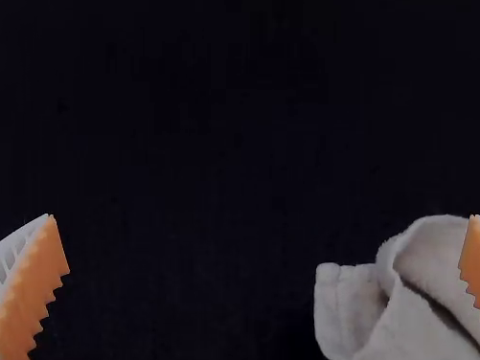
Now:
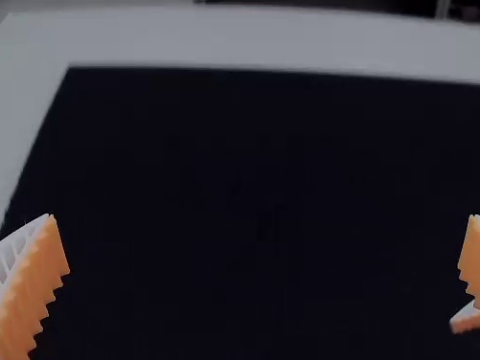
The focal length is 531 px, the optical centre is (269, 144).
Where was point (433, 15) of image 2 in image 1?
out of view
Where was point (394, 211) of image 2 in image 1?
[412, 45]
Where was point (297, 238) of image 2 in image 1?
[303, 60]
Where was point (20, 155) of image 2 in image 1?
out of view
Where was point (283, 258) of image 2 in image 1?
[286, 81]
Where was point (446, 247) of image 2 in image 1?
[471, 93]
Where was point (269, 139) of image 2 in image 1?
out of view
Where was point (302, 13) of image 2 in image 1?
out of view
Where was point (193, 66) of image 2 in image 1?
out of view
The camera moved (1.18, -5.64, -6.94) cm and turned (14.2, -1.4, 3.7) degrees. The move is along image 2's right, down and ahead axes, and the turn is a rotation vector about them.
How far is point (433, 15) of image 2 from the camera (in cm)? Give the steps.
Same point in image 1: out of view, so can't triangulate
Depth by eye: about 160.3 cm
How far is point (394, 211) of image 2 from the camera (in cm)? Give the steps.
Same point in image 1: (412, 45)
Lens distortion: too large to triangulate
Depth by eye: about 57.1 cm
